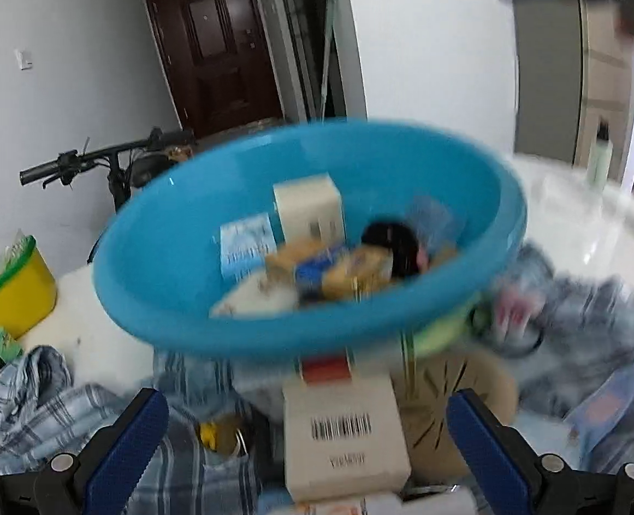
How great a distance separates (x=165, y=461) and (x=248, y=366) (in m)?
0.11

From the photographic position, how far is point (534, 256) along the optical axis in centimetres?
27.8

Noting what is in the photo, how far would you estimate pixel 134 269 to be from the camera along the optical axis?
23.6cm

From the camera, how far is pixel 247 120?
383.2 centimetres

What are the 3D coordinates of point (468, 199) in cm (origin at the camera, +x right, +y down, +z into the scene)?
(13.2, -5.3, 27.0)

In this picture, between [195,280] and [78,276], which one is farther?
[78,276]

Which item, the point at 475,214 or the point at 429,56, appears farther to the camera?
the point at 429,56

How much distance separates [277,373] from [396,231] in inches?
6.88

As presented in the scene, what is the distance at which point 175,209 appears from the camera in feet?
1.09

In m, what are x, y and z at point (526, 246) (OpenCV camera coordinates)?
(0.212, -0.016, 0.293)

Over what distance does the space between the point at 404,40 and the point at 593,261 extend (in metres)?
1.41

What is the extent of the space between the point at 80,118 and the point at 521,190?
1683 millimetres

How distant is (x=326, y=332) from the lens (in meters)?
0.13

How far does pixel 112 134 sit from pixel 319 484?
2024 mm

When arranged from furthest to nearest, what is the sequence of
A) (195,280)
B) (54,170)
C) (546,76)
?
(546,76)
(54,170)
(195,280)

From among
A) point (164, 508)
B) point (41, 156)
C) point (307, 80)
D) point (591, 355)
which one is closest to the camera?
point (164, 508)

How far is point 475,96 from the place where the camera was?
1.47 metres

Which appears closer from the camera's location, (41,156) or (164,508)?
(164,508)

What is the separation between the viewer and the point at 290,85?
3.04 metres

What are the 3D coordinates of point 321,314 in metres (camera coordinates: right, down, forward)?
(0.002, 0.023, 0.133)

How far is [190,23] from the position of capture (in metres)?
2.97

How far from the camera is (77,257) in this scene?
3.264 feet

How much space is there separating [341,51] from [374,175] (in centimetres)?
141.8
